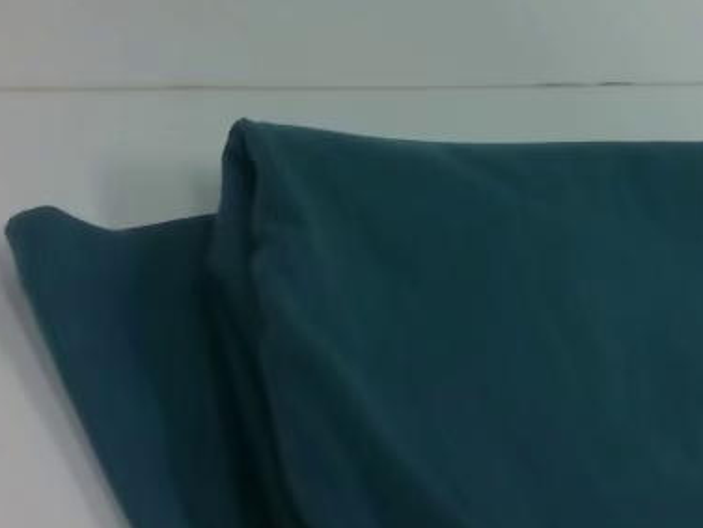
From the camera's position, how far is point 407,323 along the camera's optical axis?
0.956ft

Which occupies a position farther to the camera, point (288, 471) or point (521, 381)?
point (521, 381)

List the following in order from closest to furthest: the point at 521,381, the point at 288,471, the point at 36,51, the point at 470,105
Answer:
the point at 288,471 < the point at 521,381 < the point at 36,51 < the point at 470,105

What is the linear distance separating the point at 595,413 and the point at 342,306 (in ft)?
0.239

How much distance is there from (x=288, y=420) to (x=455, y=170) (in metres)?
0.119

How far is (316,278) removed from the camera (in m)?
0.284

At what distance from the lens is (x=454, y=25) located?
0.444 meters

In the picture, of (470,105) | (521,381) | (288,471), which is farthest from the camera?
(470,105)

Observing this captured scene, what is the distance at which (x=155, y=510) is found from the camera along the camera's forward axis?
23.9 cm

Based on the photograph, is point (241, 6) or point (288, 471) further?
point (241, 6)

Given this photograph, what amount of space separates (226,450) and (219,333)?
0.034m

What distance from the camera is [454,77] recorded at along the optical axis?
0.415 metres

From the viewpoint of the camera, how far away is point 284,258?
28.2 cm

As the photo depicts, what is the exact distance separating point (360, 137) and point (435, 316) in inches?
2.59

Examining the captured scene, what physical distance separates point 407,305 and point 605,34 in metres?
0.229

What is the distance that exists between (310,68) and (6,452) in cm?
19.1

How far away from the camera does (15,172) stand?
1.014 feet

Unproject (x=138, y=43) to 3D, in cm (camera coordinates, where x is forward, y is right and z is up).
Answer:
(37.1, -6.9, 7.2)

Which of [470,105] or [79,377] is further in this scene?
[470,105]

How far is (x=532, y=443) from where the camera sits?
0.917 ft

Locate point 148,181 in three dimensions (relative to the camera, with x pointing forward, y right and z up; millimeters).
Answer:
(322, -58, 23)

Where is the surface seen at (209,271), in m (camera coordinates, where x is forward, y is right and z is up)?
(0.292, -0.036, -0.002)

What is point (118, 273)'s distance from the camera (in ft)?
0.934
